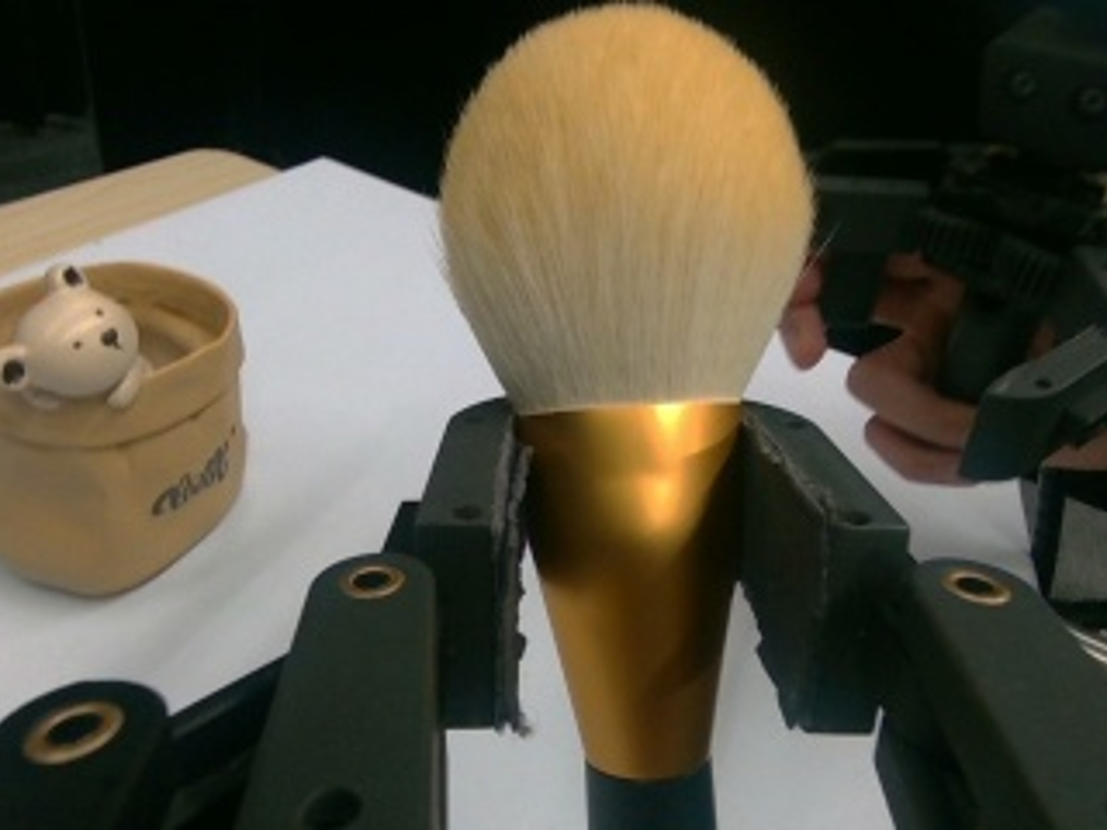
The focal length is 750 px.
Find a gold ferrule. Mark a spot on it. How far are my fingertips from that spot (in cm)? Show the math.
Where the fingertips would meet: pixel (624, 464), depth: about 11.4 cm
Gold ferrule: pixel (641, 558), depth: about 8.2 cm
Ahead = object depth - fingertip depth = 8.2 - 11.4 = -3.2 cm
Right of the fingertips: about -0.1 cm
Down from the fingertips: about 0.8 cm
Total distance = sqrt(ahead^2 + right^2 + down^2) = sqrt((-3.2)^2 + (-0.1)^2 + 0.8^2) = 3.3 cm
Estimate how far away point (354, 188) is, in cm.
51.6
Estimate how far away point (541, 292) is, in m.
0.078
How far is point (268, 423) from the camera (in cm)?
31.7
